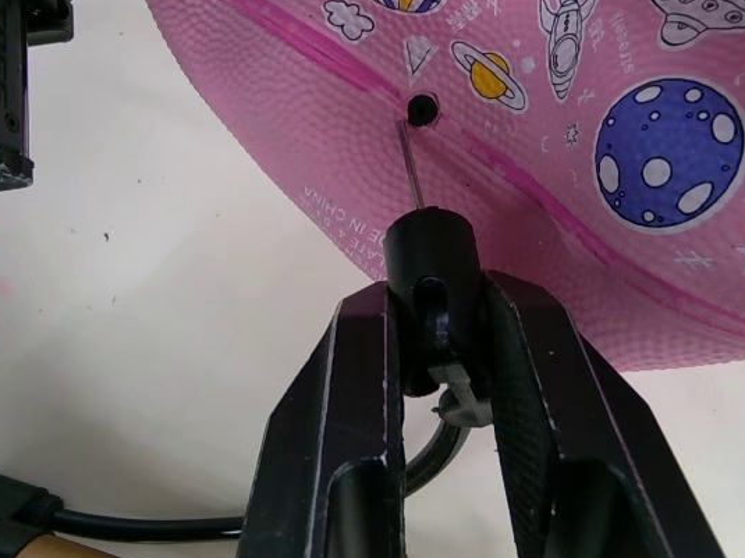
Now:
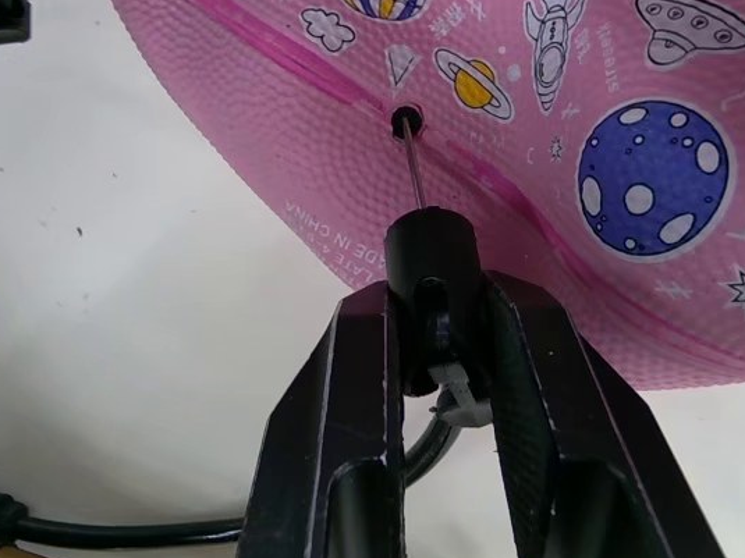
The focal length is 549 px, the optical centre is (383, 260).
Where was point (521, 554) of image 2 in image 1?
on the gripper
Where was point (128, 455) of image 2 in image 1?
[159, 450]
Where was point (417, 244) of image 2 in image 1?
on the gripper
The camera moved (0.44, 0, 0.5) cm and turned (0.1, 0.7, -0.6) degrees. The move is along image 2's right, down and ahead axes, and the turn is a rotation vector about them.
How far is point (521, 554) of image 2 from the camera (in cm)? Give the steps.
Match in image 1: it moves with the camera, so can't triangulate
Estimated depth ~ 7.2 cm
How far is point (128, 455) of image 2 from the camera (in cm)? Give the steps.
Match in image 1: (159, 450)
Lens distortion: small
With the camera's turn undone = (159, 450) rotated by (-0.1, -0.7, 0.6) degrees = (149, 450)
Disparity in x = 149 - 128 = 21 px
Pixels from centre = 149 - 383 = -234 px
Depth = (focal length * move right - pixels from centre * move ahead) / disparity = (549 * 0.44 - (-234) * 0.5) / 21 = (241.56 - (-117)) / 21 = 358.56 / 21 = 17.1 cm
